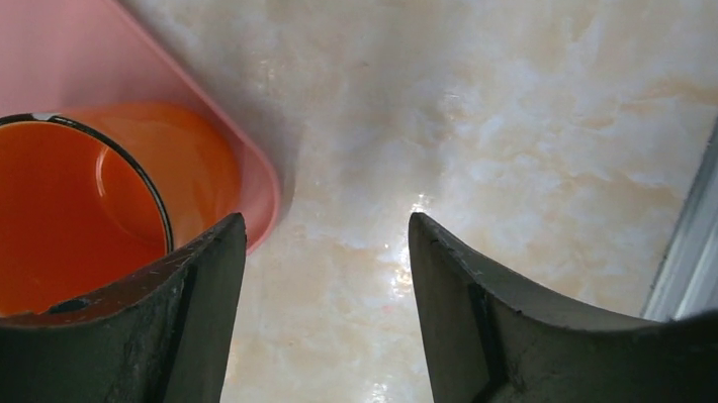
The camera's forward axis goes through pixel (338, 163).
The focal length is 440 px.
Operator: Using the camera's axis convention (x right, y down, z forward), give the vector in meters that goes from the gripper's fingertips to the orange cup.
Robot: -0.125, -0.007, 0.068
